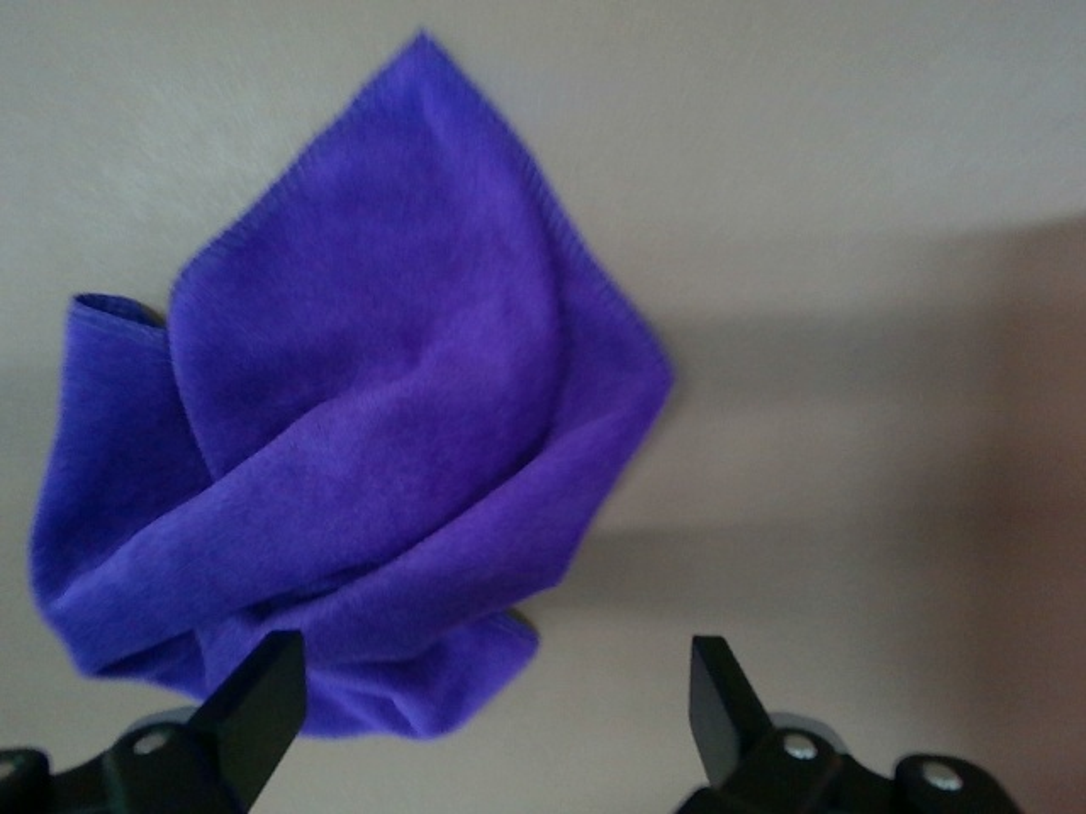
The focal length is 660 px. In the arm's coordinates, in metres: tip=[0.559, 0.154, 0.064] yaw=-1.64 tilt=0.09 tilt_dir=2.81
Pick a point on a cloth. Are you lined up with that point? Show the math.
Cloth: pixel (372, 458)
Going straight down, the gripper lands at: (515, 562)
Gap right in the picture ≈ -0.043 m
Gap up in the picture ≈ 0.037 m
Picture right, in the arm's axes = (cos(yaw), sin(yaw)) = (cos(-1.64), sin(-1.64)) = (-0.069, -0.998)
Picture up, in the arm's axes = (-sin(yaw), cos(yaw)) = (0.998, -0.069)
Move = gap right * picture right + gap up * picture up = -0.043 * (-0.069, -0.998) + 0.037 * (0.998, -0.069) = (0.040, 0.040) m
New position = tip + move = (0.559, 0.154) + (0.040, 0.040) = (0.599, 0.194) m
Distance to move = sqrt(0.040^2 + 0.040^2) = 0.057 m
Lined up (within 0.02 m)? 0.057 >= 0.02, so no
